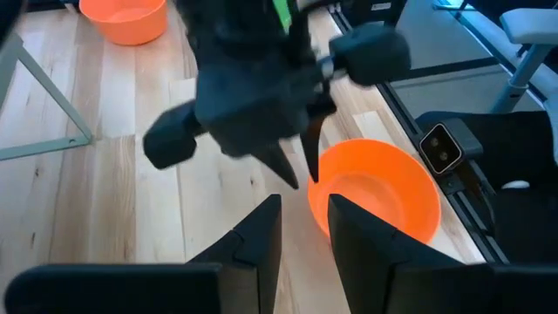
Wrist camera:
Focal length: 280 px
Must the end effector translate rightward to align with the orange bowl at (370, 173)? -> yes
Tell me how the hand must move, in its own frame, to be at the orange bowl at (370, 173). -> right: 8.4 cm / down: 5.9 cm / forward: 17.8 cm
